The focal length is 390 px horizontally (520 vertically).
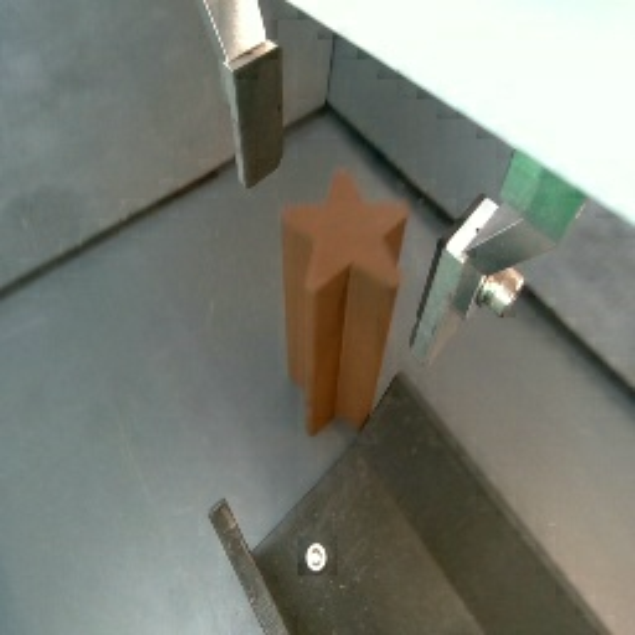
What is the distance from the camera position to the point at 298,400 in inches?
9.21

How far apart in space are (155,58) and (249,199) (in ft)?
0.34

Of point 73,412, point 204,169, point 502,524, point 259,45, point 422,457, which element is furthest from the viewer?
point 204,169

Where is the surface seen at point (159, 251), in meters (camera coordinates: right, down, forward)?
(-0.111, -0.038, 0.287)

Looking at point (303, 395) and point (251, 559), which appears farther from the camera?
point (303, 395)

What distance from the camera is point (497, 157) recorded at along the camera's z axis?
10.90 inches

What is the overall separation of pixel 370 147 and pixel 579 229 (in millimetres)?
170

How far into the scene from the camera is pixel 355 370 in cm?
19.0

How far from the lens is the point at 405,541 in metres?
0.19

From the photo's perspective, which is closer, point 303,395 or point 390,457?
point 390,457

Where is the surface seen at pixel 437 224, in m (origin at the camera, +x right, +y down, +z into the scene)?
(0.099, -0.056, 0.301)

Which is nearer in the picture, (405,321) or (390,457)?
(390,457)

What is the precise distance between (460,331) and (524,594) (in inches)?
4.90

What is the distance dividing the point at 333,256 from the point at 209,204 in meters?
0.19

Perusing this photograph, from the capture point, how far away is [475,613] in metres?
0.18

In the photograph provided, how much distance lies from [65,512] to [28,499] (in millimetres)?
22

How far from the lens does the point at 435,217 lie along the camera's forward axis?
0.30 meters

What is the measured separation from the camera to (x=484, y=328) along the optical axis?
259mm

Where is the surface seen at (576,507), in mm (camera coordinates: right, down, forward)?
(144, 76, 207)

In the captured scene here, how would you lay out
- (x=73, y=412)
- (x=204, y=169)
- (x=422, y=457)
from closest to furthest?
(x=422, y=457) → (x=73, y=412) → (x=204, y=169)

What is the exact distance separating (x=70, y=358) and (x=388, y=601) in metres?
0.21

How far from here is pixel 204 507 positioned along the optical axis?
0.20 metres

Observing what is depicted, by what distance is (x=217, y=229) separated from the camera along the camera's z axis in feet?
0.97
